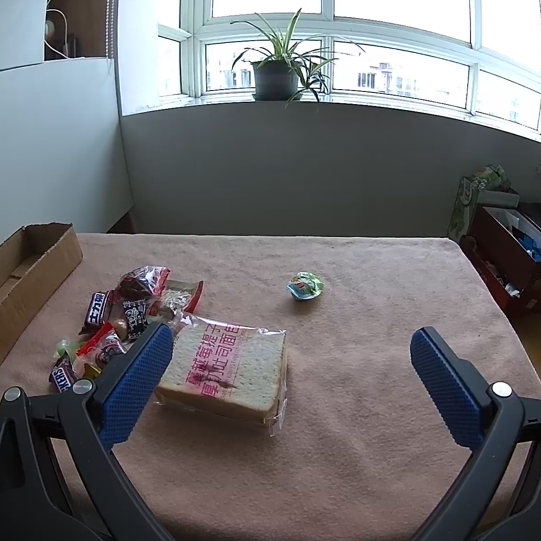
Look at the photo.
### Judging by the image, how wide do you think the small jelly cup is? [metres] Leave out the unit.
0.037

### I'd like to know which is nearer the camera: the small jelly cup or the potted plant.
small jelly cup

### Camera distance of the low red box? [metres] Leave out the unit.
0.558

